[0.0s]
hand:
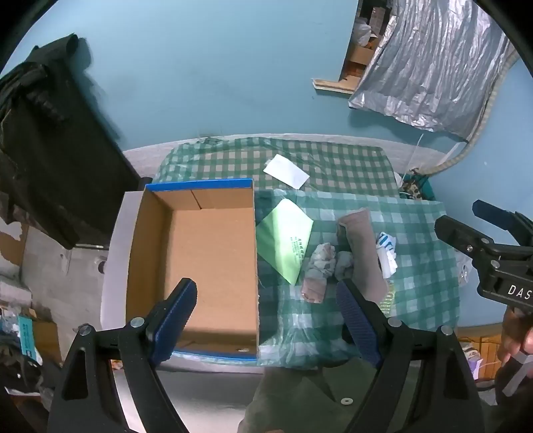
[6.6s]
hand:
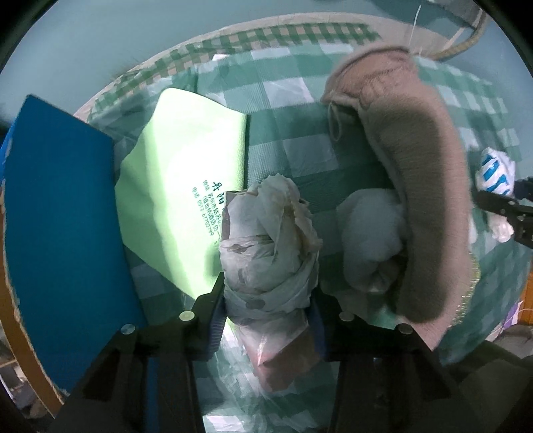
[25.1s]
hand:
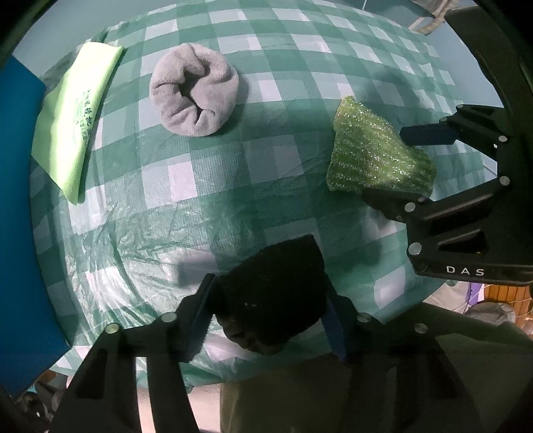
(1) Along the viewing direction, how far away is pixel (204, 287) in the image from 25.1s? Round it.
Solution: 10 centimetres
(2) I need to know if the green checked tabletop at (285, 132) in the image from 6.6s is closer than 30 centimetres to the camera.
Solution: yes
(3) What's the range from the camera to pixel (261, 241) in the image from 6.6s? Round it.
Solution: 9 centimetres
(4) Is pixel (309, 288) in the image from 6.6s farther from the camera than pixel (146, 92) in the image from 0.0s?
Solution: no
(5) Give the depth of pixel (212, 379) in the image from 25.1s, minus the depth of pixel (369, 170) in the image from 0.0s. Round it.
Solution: -81 centimetres
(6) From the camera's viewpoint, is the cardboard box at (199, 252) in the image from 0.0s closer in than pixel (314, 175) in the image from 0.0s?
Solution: yes
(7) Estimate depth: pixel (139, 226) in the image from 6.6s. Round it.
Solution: 14 centimetres
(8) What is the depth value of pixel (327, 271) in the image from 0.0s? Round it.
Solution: 37 centimetres
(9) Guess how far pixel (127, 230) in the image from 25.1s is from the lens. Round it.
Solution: 11 centimetres
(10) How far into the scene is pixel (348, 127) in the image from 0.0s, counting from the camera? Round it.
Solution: 88 centimetres
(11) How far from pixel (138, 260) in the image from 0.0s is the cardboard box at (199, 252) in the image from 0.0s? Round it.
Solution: 13 centimetres
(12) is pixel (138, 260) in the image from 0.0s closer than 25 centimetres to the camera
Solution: no
